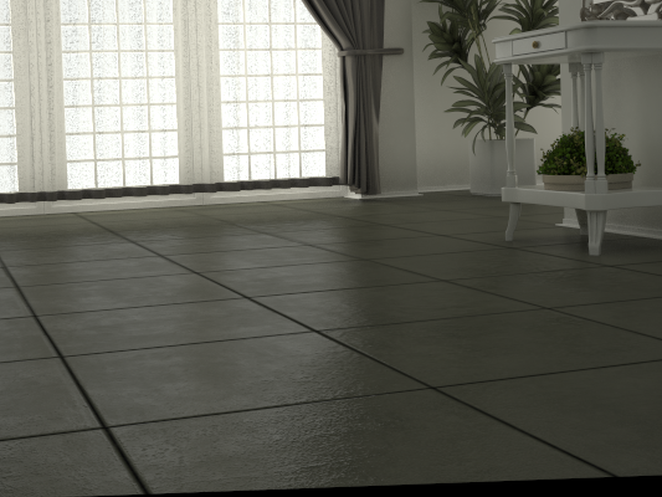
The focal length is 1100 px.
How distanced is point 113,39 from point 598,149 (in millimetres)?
3569

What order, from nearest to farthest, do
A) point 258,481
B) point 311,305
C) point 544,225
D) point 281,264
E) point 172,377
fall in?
point 258,481
point 172,377
point 311,305
point 281,264
point 544,225

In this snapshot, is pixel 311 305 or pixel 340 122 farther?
pixel 340 122

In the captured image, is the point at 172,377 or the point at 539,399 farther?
the point at 172,377

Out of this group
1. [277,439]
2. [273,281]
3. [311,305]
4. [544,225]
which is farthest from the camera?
[544,225]

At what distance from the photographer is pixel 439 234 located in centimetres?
471

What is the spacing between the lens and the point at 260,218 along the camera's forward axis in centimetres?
588

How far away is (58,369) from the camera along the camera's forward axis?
2248mm

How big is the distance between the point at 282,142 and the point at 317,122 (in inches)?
11.1

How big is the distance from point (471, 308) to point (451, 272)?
68cm

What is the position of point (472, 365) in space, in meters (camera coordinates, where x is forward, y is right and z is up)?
(2.17, 0.28, -0.23)

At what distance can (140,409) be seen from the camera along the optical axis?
1.91m

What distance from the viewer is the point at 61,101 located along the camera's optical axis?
21.0 feet

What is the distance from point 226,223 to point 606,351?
3556 mm

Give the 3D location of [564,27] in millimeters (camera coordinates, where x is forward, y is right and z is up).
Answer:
(3825, 820, 774)

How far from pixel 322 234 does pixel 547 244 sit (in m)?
1.10

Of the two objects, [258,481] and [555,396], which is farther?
[555,396]

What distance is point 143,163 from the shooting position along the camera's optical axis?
6514 mm

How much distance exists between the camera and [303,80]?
6831mm

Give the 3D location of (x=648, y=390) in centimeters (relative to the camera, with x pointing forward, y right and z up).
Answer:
(193, 55, -24)

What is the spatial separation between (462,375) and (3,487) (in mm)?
905

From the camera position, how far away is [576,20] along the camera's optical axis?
15.4 feet

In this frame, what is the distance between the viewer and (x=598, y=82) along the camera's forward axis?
3762 mm
